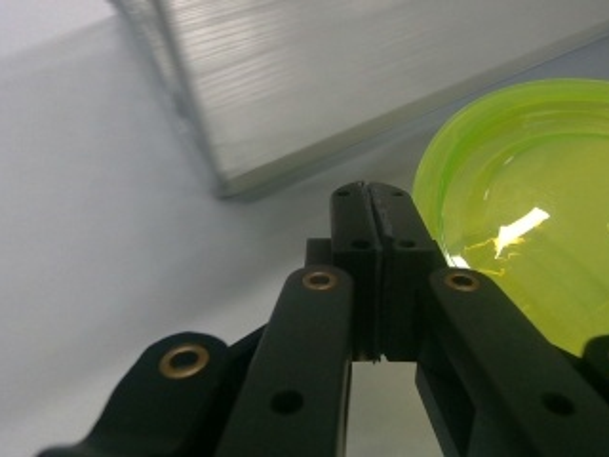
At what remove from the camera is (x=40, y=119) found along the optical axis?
0.205 m

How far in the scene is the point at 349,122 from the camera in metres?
0.177

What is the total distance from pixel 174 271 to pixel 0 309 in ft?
0.197

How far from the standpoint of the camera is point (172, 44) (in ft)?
0.681

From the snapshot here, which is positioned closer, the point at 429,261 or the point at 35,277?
the point at 429,261

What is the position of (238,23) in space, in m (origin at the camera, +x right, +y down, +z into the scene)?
(-0.033, -0.106, 0.216)

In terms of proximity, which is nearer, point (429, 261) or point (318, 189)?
point (429, 261)

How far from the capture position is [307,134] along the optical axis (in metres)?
0.175

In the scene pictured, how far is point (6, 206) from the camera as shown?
179 mm

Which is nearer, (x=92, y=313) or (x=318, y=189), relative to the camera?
(x=92, y=313)

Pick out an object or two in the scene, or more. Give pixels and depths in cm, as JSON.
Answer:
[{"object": "bowl", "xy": [592, 237], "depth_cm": 15.9}]

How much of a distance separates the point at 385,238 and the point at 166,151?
13.5 cm

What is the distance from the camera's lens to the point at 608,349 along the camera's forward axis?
5.9 centimetres

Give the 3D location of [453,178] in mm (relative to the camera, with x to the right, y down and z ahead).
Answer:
(61, -21, 164)

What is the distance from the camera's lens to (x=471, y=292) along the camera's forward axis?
0.073 m

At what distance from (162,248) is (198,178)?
0.118 ft

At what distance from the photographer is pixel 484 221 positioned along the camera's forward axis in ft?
0.535

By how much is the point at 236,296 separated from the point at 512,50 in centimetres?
18.0
